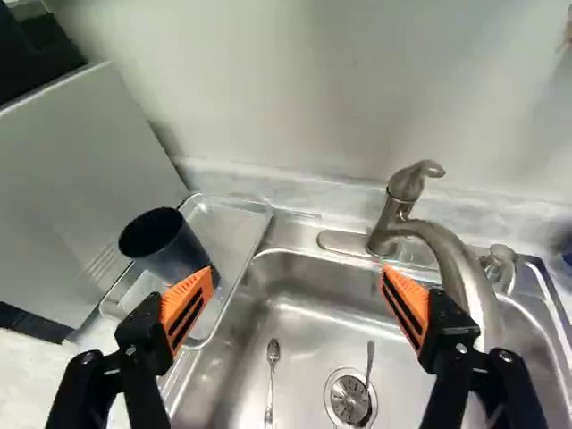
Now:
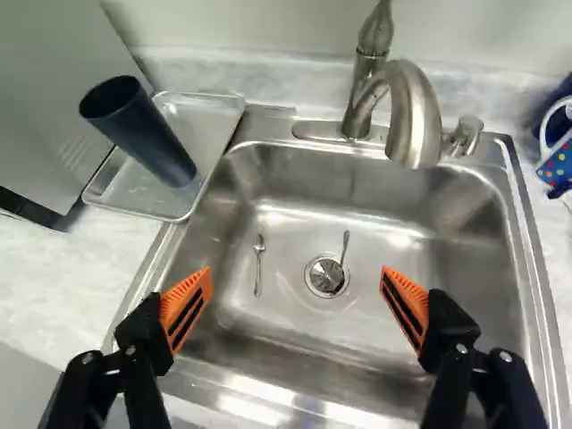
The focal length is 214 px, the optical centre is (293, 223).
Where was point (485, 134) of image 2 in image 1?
[515, 255]
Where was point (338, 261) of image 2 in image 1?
[362, 380]
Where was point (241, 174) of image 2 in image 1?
[262, 277]
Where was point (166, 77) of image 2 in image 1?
[201, 181]
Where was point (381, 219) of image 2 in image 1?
hidden
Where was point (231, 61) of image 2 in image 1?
[263, 176]
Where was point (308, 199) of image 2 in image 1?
[329, 301]
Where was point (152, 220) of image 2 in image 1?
hidden
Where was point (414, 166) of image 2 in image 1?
hidden
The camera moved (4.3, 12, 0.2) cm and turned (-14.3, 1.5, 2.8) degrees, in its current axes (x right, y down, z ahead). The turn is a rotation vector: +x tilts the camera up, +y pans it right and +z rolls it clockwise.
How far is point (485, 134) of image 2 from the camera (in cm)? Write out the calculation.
Match in image 1: (515, 255)
Lens distortion: too large to triangulate
Estimated depth ≈ 43.3 cm
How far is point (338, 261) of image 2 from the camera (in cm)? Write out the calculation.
Match in image 1: (362, 380)
Lens distortion: small
With the camera's turn undone = (362, 380) rotated by (14.3, -1.5, -2.8) degrees = (353, 306)
Disparity in y = 306 − 261 = 45 px
Pixels from centre = 306 − 223 = 83 px
Depth = (focal length × move down − pixels from centre × move ahead) / disparity = (214 × 12 − 83 × 0.2) / 45 = (2568 − 16.6) / 45 = 2551.4 / 45 = 56.7 cm
